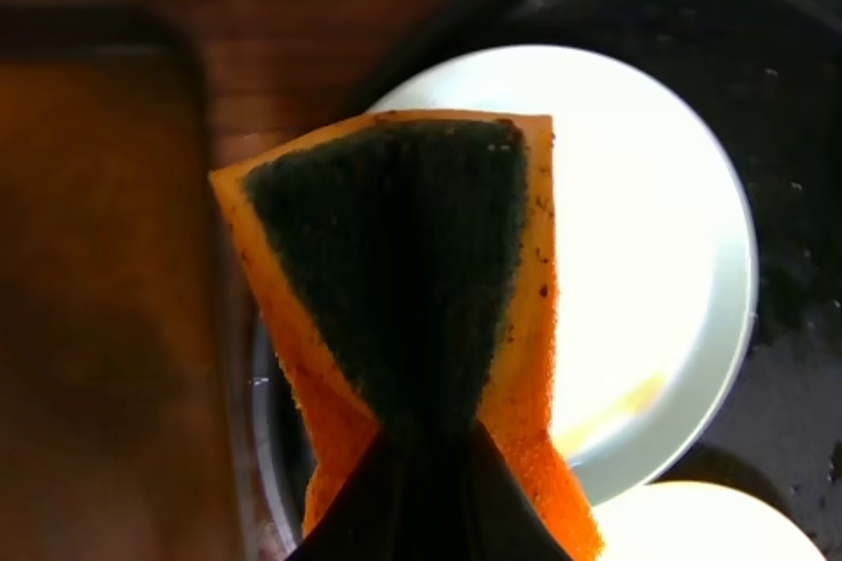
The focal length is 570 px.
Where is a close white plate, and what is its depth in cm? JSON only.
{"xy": [655, 228], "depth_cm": 23.8}
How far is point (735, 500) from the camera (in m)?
0.25
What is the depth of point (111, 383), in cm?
21.2
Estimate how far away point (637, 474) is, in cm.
23.7
